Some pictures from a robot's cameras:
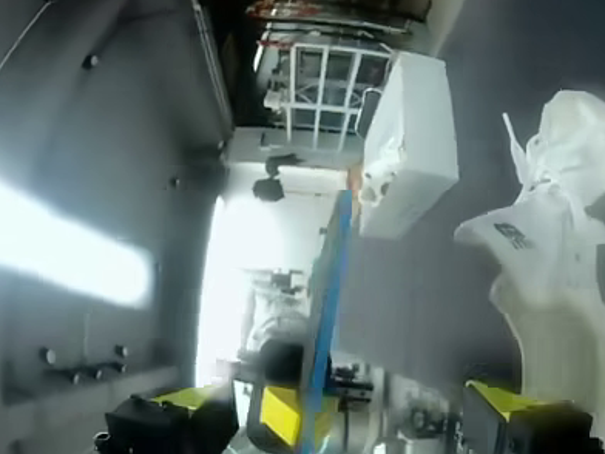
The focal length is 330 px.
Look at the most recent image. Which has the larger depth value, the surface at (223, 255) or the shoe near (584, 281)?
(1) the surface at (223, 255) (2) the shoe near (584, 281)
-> 1
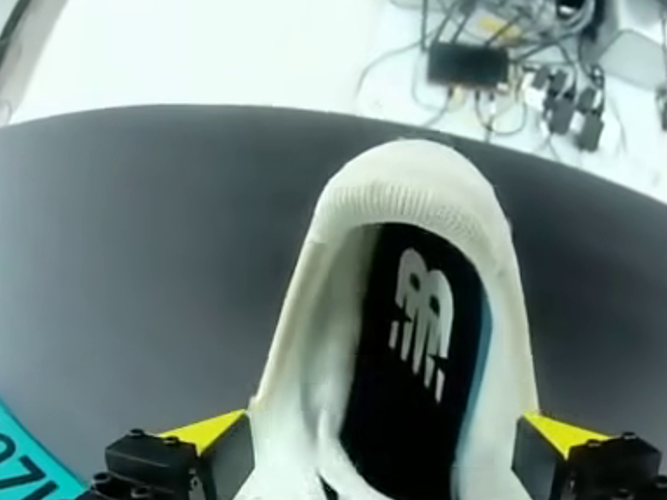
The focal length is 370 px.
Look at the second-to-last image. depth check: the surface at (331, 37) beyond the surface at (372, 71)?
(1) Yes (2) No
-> 2
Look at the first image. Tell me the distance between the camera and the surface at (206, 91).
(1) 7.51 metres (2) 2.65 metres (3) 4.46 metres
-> 3
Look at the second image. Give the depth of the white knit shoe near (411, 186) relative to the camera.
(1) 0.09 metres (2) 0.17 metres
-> 1
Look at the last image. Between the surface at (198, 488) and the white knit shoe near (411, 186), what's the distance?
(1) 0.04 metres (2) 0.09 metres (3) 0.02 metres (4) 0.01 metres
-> 2
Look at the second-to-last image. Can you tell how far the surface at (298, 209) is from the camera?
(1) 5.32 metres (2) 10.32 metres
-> 1
